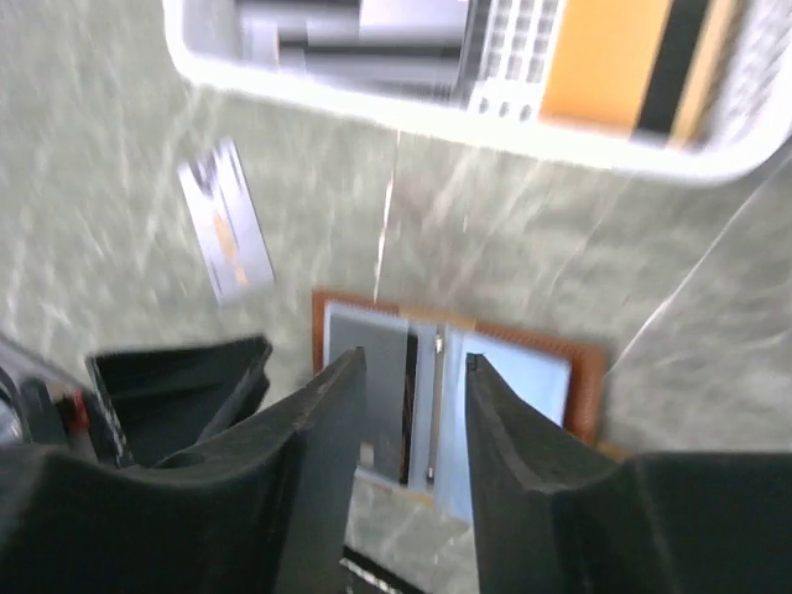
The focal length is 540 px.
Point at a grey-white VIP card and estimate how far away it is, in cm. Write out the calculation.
Position in the image: (217, 194)
Endpoints: (205, 155), (247, 292)
Span in pixels = sqrt((247 - 205)**2 + (292 - 155)**2) = 143 px
Physical span ~ 8.6 cm
Depth = focal length * physical span / span in pixels = 540 * 8.6 / 143 = 32.5 cm
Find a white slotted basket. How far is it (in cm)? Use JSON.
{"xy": [753, 99], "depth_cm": 18.3}
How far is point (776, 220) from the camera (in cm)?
18.9
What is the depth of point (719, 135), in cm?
19.0
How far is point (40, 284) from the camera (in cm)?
44.5
